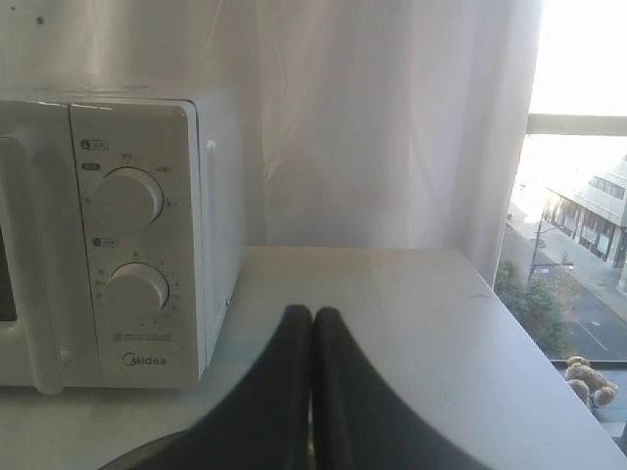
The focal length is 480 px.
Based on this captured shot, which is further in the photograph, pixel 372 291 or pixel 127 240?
pixel 372 291

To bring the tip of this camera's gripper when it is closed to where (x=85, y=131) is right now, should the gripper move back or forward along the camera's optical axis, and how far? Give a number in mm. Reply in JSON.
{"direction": "forward", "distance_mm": 202}

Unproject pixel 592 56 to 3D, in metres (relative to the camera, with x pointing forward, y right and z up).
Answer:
(0.804, 0.462, 0.262)

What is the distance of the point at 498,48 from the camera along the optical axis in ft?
2.344

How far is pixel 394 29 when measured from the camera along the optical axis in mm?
704

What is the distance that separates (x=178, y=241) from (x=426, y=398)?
261 millimetres

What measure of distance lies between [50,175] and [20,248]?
0.059m

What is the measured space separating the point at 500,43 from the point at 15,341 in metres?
0.698

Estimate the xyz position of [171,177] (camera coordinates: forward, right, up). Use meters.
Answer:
(0.340, -0.098, 0.026)

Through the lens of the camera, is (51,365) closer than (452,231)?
Yes

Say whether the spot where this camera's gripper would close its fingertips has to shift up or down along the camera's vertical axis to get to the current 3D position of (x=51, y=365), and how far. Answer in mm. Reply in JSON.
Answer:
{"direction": "down", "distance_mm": 87}

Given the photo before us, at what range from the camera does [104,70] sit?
72.0 cm

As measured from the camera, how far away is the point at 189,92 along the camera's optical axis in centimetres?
40.0

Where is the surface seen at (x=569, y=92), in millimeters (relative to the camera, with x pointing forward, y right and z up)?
(826, 436, 208)

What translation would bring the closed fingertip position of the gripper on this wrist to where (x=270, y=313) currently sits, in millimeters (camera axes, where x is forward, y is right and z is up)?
(459, -49, -87)

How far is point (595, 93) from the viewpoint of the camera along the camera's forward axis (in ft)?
2.716

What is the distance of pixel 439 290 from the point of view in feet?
2.130

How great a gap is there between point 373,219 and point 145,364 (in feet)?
1.549

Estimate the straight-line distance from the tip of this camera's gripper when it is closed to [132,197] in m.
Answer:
0.249

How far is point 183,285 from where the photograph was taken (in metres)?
0.376

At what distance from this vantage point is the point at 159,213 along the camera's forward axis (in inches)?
13.66

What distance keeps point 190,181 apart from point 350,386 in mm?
283

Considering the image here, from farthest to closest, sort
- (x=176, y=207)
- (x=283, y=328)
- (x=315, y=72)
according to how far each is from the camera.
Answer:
(x=315, y=72), (x=176, y=207), (x=283, y=328)

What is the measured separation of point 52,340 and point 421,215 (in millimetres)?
575

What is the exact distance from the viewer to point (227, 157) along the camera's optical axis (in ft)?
1.664

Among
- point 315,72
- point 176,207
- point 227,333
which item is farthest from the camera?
point 315,72
